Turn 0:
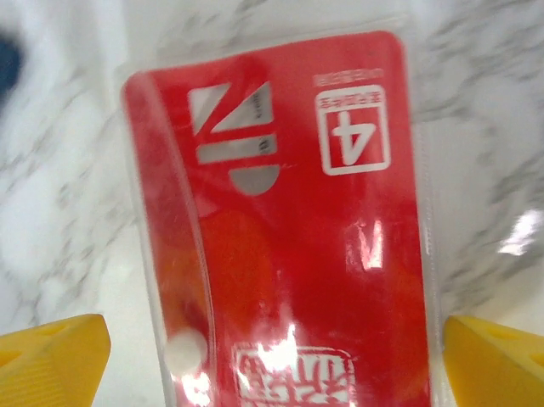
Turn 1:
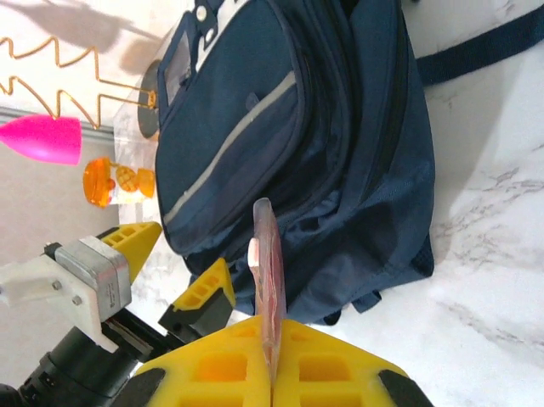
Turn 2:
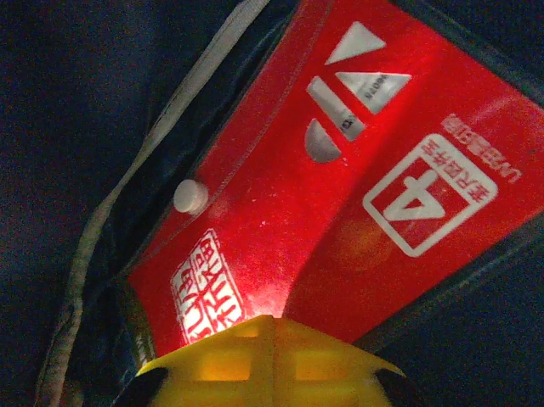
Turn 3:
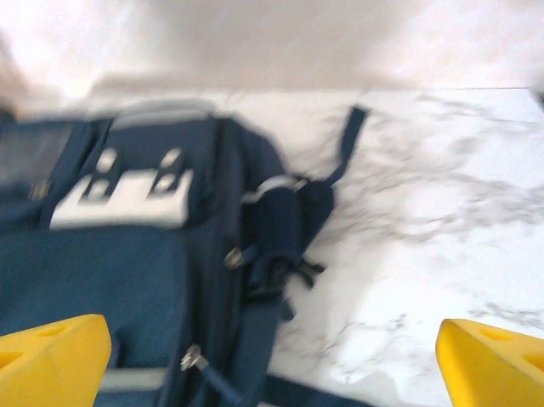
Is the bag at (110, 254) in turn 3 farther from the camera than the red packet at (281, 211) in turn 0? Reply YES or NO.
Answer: YES.
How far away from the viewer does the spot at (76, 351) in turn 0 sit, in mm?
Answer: 81
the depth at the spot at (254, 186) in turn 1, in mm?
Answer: 254
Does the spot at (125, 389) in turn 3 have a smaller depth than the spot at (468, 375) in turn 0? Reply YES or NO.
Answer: NO.
